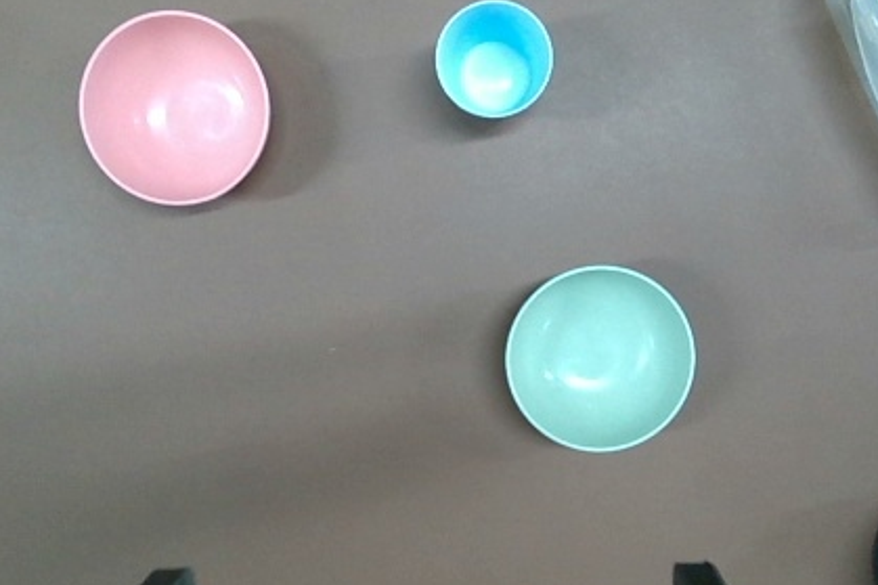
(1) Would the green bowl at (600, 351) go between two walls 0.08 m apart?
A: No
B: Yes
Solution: A
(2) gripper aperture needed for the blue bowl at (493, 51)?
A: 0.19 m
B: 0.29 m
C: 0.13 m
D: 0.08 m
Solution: D
